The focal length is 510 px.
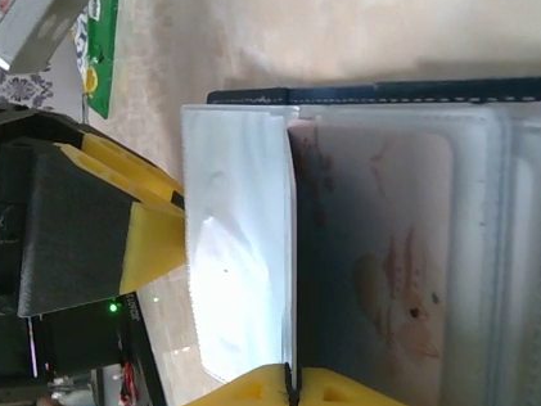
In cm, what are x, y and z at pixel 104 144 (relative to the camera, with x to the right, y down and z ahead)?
(-7.4, -2.6, 22.8)

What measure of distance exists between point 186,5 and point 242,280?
0.131 meters

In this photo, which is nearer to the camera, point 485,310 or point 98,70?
point 485,310

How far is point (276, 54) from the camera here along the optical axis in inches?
5.73

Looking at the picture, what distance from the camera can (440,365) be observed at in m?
0.075

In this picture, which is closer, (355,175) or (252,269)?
(355,175)

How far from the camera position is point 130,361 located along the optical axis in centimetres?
42.2

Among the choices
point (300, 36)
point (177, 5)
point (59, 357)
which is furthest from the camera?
point (59, 357)

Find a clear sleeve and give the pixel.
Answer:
(235, 238)

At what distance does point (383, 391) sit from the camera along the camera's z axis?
8.9 centimetres

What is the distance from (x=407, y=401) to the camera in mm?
83

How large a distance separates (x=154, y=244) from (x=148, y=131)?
143mm

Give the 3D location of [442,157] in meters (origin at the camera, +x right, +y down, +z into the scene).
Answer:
(0.024, -0.006, 0.071)

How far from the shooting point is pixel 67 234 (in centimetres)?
17.6

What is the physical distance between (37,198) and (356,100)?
11.6 cm

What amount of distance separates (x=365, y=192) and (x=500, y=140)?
0.030m

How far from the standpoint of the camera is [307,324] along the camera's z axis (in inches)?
4.36

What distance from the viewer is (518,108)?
0.213 ft

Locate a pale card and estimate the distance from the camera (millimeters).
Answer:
(386, 264), 86 millimeters
